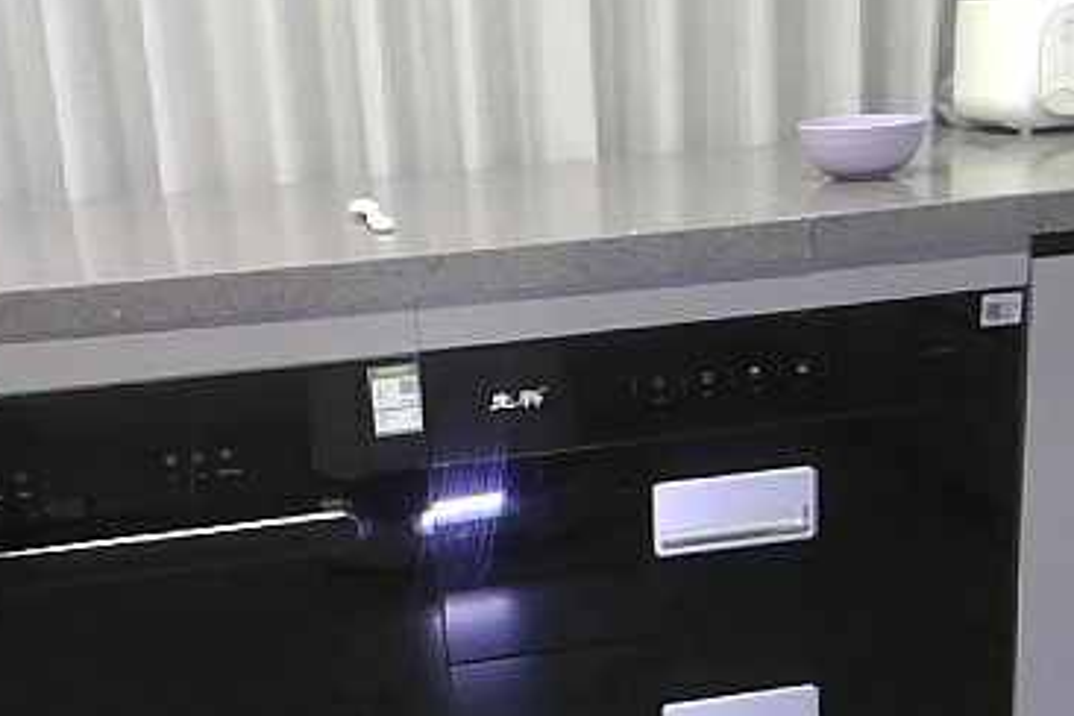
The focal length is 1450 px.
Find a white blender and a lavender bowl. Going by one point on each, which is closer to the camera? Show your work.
White blender: at (1051, 24), depth ≈ 171.4 cm
Lavender bowl: at (849, 145), depth ≈ 146.1 cm
Compare the depths: 146.1 < 171.4
Answer: lavender bowl
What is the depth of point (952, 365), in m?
1.383
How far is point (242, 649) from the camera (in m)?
1.340
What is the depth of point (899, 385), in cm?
138.0
